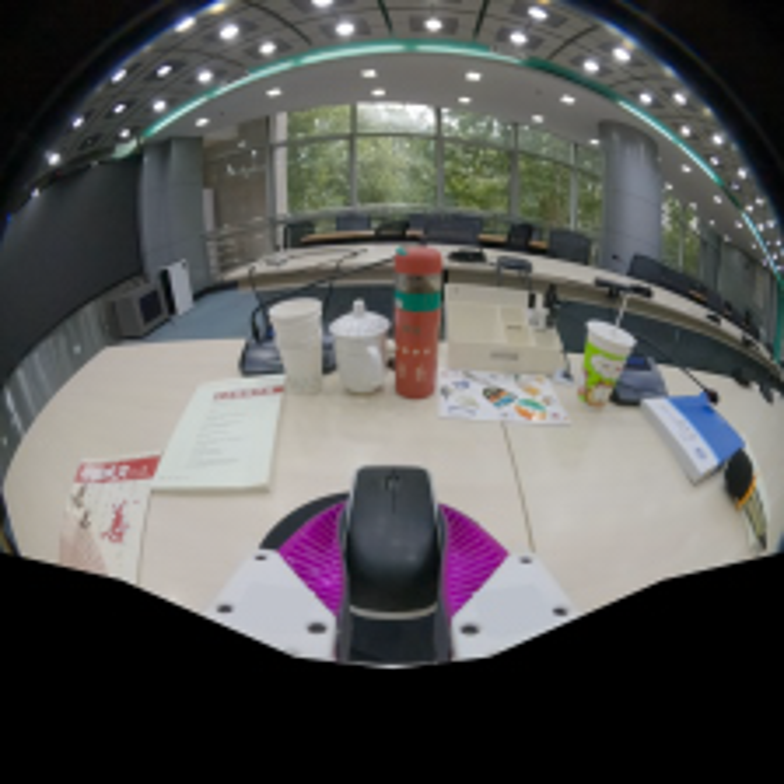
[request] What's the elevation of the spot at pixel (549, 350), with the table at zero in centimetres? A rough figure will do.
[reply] approximately 5 centimetres
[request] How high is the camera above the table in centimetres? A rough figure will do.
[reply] approximately 28 centimetres
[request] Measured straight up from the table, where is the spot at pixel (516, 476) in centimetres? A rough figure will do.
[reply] approximately 0 centimetres
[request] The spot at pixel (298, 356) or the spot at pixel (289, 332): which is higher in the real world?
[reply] the spot at pixel (289, 332)
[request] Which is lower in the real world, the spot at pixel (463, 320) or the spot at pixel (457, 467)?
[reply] the spot at pixel (457, 467)
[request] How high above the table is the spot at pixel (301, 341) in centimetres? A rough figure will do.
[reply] approximately 9 centimetres
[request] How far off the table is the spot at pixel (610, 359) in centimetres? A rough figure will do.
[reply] approximately 10 centimetres
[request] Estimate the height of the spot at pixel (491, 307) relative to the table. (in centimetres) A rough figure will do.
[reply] approximately 9 centimetres
